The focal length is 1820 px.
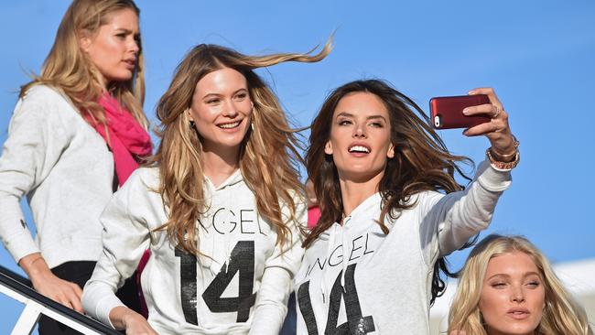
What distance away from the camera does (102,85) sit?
10.4 meters

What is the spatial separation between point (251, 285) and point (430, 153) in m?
1.21

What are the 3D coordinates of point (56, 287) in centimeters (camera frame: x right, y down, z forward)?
(-118, 59, 896)

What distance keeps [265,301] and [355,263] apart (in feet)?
1.62

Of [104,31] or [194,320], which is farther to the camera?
[104,31]

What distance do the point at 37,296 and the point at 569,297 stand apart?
96.7 inches

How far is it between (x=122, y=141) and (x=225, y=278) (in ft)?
5.82

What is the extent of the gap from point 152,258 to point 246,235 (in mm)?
482

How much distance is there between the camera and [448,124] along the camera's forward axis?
21.4 feet

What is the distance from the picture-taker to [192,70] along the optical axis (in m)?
9.38

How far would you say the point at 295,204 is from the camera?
9.25 meters

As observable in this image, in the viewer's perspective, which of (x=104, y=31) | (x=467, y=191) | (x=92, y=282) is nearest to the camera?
(x=467, y=191)

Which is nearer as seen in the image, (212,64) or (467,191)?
(467,191)

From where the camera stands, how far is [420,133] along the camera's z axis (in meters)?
9.31

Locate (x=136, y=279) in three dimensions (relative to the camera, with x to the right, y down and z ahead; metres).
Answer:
(-0.85, 0.60, 9.69)

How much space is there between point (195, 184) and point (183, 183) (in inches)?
2.6

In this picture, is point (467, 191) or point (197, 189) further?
point (197, 189)

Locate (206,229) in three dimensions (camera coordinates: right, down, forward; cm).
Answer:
(-44, 30, 882)

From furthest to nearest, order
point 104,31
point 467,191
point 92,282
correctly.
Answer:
point 104,31, point 92,282, point 467,191

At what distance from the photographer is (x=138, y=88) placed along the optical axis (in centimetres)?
1089

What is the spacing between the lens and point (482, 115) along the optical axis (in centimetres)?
650

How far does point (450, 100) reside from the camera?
6.55m

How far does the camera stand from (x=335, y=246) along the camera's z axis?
8.74 meters
